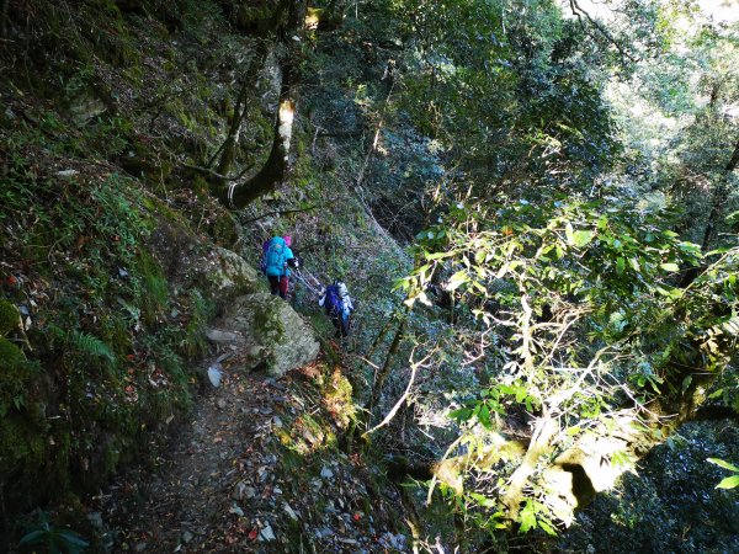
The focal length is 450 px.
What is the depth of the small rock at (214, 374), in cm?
584.4
